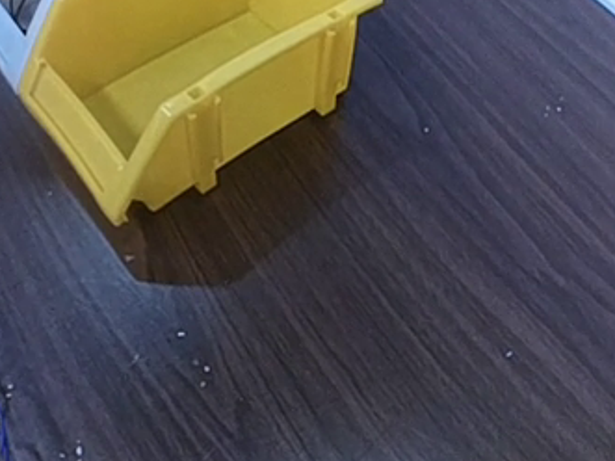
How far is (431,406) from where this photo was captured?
0.939 feet

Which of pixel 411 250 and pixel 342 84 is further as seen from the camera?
pixel 342 84

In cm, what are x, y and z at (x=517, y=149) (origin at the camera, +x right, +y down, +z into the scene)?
(13.0, -5.1, 37.6)

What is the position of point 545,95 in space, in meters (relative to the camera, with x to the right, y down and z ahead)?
(0.163, -0.093, 0.406)

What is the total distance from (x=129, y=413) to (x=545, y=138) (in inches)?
11.67

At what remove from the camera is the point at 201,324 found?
304 millimetres

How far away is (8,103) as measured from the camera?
37.5 cm

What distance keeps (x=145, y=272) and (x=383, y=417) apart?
13.9 cm

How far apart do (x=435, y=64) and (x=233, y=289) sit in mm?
213

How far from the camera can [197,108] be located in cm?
28.5

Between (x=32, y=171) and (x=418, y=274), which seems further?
(x=32, y=171)

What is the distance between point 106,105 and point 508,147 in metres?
0.251

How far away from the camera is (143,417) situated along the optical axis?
277mm

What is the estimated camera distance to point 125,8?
13.86 inches

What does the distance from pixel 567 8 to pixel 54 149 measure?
0.404m

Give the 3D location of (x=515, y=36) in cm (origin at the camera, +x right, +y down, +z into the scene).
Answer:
(15.4, -14.6, 43.9)

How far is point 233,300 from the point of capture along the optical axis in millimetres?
312

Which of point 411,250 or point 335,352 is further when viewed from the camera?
point 411,250

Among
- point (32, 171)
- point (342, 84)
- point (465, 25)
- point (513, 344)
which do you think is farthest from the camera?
point (465, 25)

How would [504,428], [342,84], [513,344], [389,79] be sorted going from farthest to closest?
[389,79], [342,84], [513,344], [504,428]

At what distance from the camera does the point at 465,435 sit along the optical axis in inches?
10.99

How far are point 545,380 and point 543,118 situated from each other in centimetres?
18.4

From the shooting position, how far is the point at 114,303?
1.005 ft
